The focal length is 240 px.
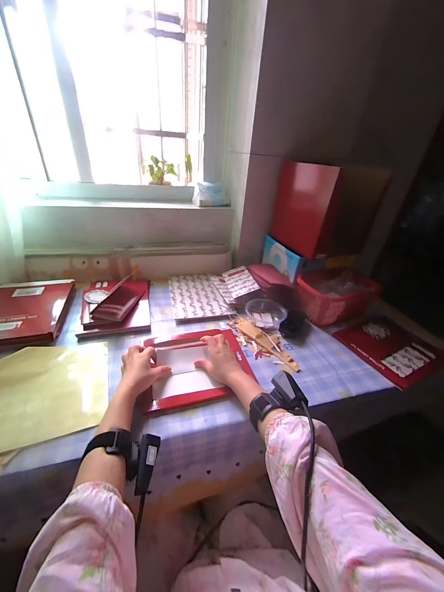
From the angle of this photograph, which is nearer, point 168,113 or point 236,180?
point 236,180

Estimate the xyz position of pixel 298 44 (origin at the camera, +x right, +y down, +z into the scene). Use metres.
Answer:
(0.198, -0.653, 0.616)

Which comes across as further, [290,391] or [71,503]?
[290,391]

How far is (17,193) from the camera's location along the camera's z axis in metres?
0.702

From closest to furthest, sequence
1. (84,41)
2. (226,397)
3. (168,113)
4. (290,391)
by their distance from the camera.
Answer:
1. (290,391)
2. (226,397)
3. (84,41)
4. (168,113)

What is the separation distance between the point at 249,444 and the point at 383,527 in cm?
29.6

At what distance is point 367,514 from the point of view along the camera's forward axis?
0.793ft

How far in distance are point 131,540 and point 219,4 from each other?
1.192m

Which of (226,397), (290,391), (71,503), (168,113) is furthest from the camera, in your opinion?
(168,113)

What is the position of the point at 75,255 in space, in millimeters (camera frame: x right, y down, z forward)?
(-472, -129, 764)

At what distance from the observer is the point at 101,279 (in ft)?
2.684

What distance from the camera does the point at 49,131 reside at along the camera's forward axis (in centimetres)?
78.7

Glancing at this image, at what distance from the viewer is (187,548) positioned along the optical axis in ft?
1.421

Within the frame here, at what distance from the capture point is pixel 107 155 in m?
1.066

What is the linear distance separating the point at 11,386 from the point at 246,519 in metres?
0.509

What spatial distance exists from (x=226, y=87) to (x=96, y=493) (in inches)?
42.90

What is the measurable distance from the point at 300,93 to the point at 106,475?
95.8cm

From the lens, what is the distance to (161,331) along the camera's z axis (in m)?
0.627

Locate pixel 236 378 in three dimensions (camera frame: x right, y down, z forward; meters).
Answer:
(0.028, 0.160, 0.461)

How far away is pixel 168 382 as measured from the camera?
0.494 metres

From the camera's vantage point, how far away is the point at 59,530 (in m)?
0.237

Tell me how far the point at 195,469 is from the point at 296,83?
1005 mm

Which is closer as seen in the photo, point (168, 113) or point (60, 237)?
point (60, 237)
